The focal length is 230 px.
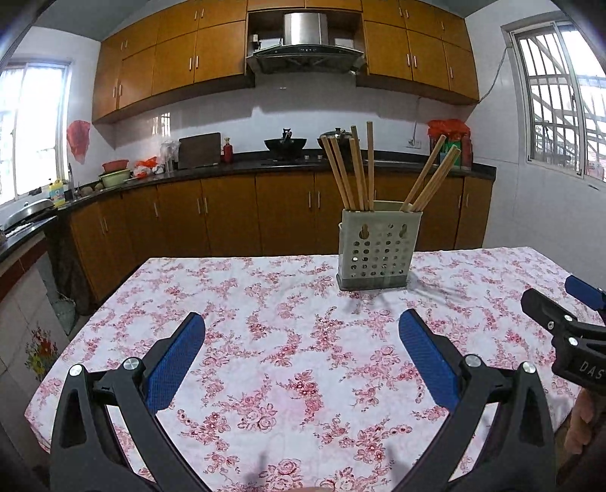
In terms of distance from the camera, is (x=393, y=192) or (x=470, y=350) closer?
(x=470, y=350)

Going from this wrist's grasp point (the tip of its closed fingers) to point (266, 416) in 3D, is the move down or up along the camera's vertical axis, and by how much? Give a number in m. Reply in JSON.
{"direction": "down", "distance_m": 0.138}

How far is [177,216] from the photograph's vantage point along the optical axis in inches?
60.59

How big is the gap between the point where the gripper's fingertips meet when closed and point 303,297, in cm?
26.3

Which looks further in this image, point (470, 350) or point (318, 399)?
point (470, 350)

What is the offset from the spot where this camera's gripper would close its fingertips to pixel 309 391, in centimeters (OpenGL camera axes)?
(0.8, -12.4, -8.9)

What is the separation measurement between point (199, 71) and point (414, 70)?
1.70m

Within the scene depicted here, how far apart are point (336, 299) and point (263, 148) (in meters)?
1.85

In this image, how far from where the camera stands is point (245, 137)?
1.88 metres

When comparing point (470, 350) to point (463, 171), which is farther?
point (463, 171)

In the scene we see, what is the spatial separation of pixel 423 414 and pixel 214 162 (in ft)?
7.01

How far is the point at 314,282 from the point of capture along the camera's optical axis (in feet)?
1.42

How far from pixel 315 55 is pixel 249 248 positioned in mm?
1518

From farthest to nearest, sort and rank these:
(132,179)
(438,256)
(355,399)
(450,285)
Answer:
(132,179) > (438,256) > (450,285) > (355,399)

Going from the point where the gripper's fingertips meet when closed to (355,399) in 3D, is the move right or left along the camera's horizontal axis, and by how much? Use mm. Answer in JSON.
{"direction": "right", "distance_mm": 57}

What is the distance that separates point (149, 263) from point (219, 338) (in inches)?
13.62

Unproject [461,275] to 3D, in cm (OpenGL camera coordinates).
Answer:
(35.5, -6.5, -42.9)

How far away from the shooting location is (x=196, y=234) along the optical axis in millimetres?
1597

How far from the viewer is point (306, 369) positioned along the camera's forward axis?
0.25m

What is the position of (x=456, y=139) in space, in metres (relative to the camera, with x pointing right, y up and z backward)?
(1.406, 0.968, -1.627)

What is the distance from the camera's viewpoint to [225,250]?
65.08 inches

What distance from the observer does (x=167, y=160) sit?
70.90 inches

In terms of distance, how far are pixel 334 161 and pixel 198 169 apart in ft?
5.74

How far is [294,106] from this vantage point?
178.5 centimetres

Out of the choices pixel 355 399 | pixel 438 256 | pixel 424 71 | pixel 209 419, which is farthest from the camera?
pixel 424 71

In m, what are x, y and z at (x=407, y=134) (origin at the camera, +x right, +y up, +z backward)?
(0.995, 1.052, -1.876)

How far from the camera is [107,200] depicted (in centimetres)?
129.3
